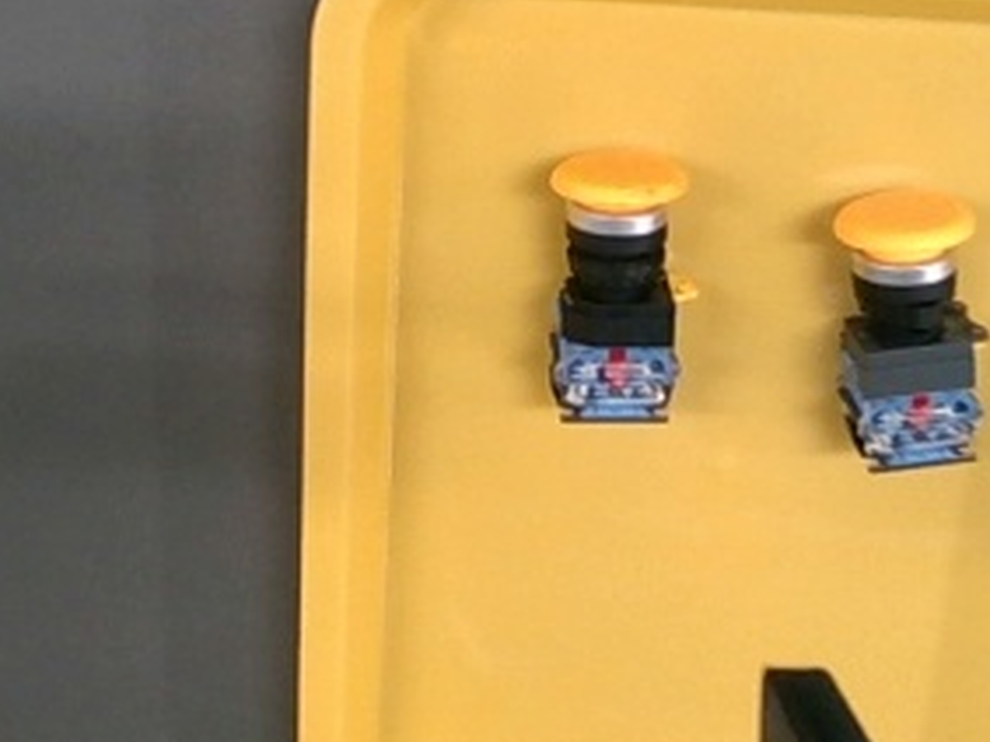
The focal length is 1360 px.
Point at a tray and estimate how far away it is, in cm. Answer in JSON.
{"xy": [543, 603], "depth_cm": 45.5}
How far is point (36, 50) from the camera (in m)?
0.410
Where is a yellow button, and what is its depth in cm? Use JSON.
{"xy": [900, 225], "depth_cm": 38.8}
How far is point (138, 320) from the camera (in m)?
0.434
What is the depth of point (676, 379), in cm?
40.0
